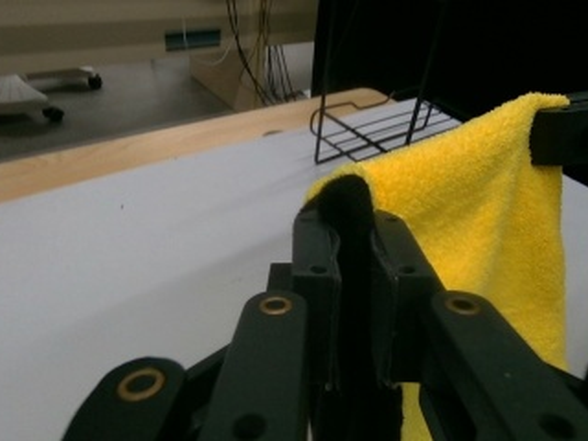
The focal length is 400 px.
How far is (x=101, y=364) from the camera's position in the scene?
0.795ft

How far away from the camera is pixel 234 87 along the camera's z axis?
1804 mm

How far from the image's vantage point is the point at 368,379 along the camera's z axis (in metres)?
0.09

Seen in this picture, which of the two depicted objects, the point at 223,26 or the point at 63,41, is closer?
the point at 63,41

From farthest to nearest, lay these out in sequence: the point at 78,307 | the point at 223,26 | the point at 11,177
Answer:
the point at 223,26, the point at 11,177, the point at 78,307

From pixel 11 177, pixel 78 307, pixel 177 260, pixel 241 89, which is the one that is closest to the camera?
pixel 78 307

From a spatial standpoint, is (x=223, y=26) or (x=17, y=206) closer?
(x=17, y=206)

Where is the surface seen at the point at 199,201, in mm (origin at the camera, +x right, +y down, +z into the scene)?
(-87, -18, 370)

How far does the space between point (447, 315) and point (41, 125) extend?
1.86 meters

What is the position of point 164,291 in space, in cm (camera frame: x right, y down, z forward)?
(-9.3, 5.1, 28.9)

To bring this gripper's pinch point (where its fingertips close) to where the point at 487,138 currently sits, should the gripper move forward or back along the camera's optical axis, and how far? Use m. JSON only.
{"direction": "forward", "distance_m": 0.034}

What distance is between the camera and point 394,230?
0.09m

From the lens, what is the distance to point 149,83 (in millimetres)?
1981

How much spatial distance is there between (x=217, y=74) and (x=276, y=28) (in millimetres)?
418

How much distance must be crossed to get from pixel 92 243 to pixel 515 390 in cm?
32.4

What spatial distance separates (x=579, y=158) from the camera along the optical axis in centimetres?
15.9

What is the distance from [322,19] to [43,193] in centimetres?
129.7

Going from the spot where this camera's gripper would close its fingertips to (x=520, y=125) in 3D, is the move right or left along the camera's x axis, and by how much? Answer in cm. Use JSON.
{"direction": "right", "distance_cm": 7.6}

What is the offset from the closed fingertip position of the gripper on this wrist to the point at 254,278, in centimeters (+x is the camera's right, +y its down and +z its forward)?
(-4.3, 3.7, 19.4)

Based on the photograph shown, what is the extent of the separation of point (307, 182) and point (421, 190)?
288 millimetres

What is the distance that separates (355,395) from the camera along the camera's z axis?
0.09 meters

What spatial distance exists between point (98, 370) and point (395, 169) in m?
0.22

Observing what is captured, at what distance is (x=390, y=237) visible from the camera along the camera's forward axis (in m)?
0.09

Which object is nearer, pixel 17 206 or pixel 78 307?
pixel 78 307

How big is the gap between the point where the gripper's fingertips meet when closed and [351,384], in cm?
3.7

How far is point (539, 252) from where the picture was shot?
0.16 metres

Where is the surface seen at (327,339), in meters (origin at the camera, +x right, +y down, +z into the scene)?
(0.007, 0.023, 0.078)
